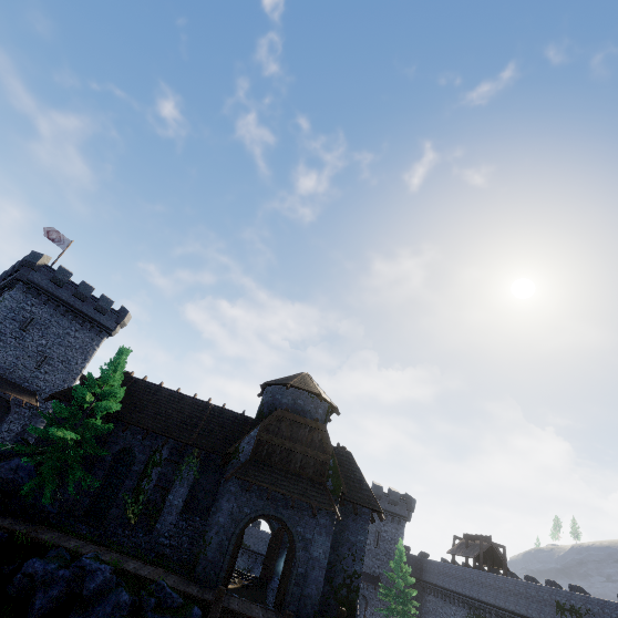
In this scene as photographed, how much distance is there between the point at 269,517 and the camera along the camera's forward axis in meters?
18.9

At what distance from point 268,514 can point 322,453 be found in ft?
14.2

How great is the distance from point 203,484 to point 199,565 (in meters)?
4.79

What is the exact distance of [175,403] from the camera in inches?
961

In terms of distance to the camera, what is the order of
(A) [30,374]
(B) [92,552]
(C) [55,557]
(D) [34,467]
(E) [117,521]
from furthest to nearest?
(A) [30,374]
(E) [117,521]
(D) [34,467]
(B) [92,552]
(C) [55,557]

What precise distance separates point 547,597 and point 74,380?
4781 centimetres

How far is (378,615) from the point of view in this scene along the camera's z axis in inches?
1830

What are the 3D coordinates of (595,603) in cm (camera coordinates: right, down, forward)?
(2096, 2166, 2787)

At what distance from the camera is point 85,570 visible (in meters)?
13.3

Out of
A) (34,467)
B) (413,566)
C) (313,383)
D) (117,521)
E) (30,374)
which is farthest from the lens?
(413,566)

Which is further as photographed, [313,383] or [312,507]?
[313,383]

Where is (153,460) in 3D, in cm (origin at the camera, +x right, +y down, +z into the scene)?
(-961, 929, 2152)

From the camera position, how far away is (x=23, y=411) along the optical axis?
32234 millimetres

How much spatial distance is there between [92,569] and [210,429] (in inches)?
413

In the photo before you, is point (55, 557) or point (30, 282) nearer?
point (55, 557)

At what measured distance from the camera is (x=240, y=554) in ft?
163

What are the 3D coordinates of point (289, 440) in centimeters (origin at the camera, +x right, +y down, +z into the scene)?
(-121, 770, 2095)

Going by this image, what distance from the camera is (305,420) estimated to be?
2158cm

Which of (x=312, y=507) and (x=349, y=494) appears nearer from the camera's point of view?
(x=312, y=507)

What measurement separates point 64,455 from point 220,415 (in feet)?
30.4

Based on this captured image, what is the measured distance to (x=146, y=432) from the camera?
861 inches

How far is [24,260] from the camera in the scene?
110 feet

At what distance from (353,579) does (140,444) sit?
14.9 m
